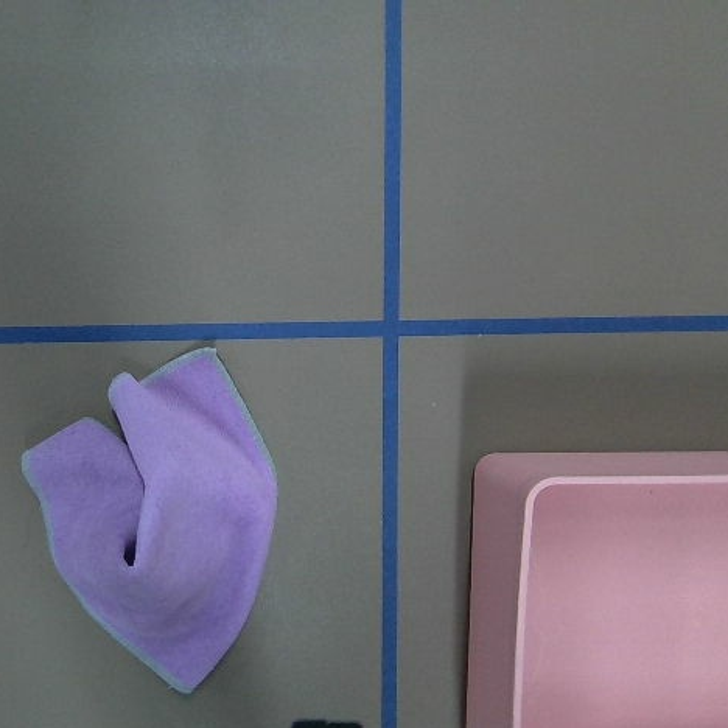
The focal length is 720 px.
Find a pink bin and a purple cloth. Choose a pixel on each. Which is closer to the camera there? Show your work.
Pink bin: at (616, 587), depth ≈ 47.2 cm
Purple cloth: at (161, 517), depth ≈ 36.8 cm
Compare the depths: 36.8 < 47.2
Closer: purple cloth
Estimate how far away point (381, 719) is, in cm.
47.4
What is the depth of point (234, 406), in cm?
44.7
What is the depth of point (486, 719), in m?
0.421
